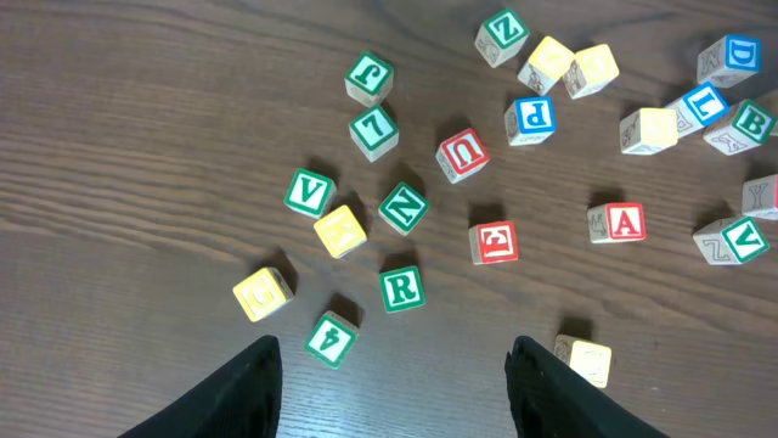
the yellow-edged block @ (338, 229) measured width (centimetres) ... 2.9
